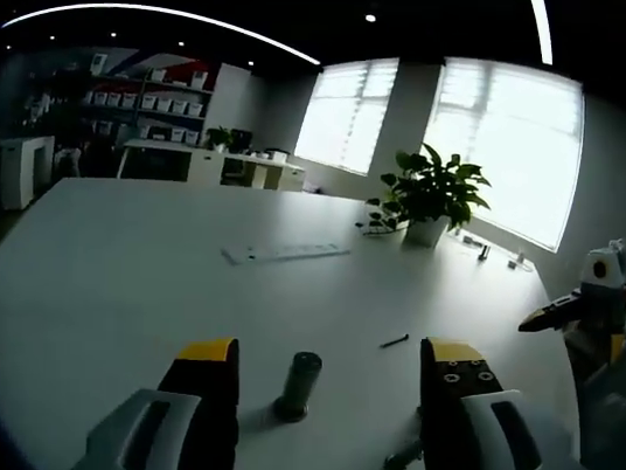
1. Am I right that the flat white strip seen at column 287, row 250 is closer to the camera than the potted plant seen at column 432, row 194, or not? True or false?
true
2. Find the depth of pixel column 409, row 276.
About 0.50 m from the camera.
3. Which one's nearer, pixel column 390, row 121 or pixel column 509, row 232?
Pixel column 509, row 232.
